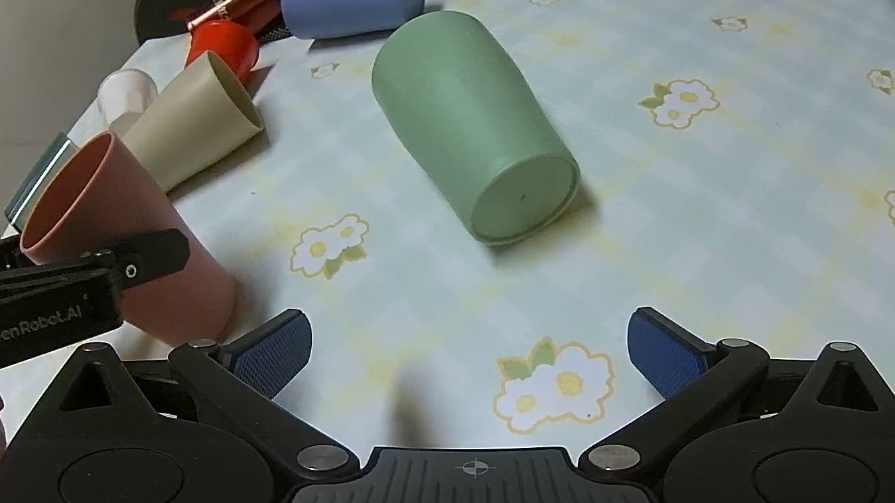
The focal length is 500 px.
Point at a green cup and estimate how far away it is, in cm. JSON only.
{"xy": [453, 96], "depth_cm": 20.5}
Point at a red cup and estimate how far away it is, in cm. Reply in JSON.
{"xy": [228, 39], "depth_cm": 35.5}
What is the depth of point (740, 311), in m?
0.17
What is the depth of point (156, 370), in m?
0.08
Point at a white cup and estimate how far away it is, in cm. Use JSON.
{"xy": [129, 90], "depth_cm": 35.6}
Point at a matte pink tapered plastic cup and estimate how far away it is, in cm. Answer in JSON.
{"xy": [103, 198], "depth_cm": 15.1}
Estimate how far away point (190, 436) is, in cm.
5.5
